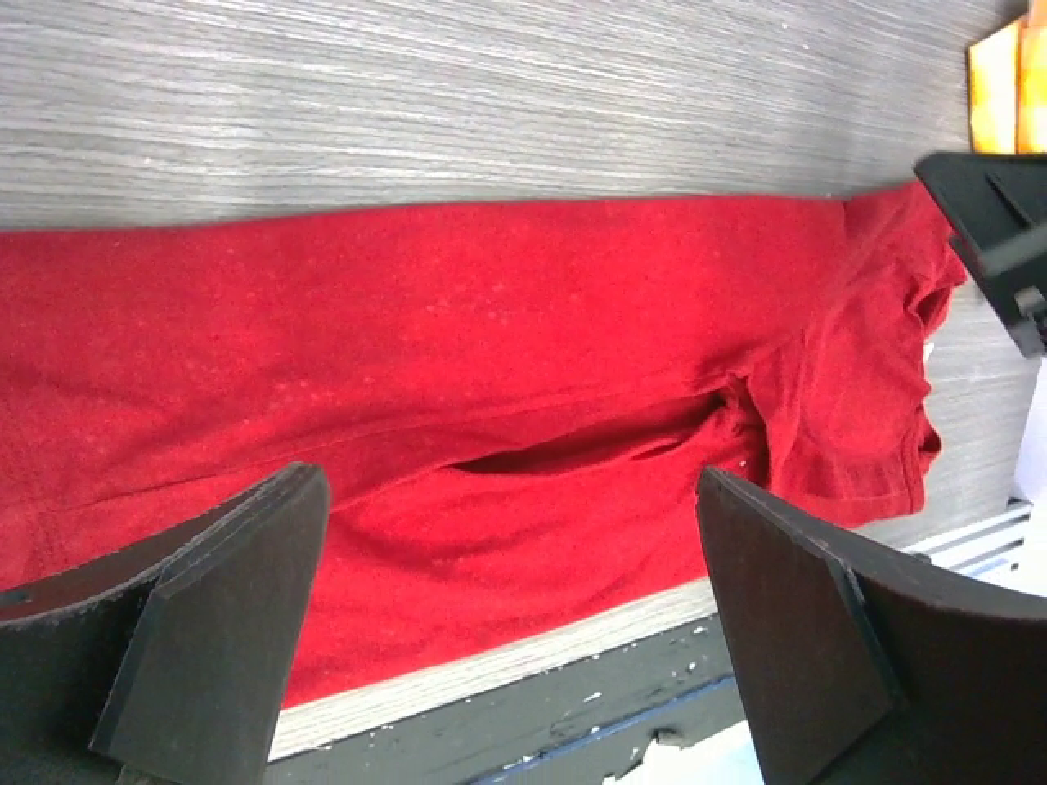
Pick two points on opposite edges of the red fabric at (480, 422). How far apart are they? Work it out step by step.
Real size ≈ 22.9 cm
Edges: (466, 205), (495, 644)
Size in pixels = √((495 − 466)² + (644 − 205)²) = 440 px
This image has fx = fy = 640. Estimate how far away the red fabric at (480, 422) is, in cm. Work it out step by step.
Depth = focal length × real size ÷ size in pixels = 640 × 22.9 ÷ 440 = 33.3 cm
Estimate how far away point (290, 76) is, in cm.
24.5
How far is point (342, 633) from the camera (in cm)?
30.7
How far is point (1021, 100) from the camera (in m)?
0.466
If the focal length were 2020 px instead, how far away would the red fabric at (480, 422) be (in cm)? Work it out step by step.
Depth = focal length × real size ÷ size in pixels = 2020 × 22.9 ÷ 440 = 105.1 cm
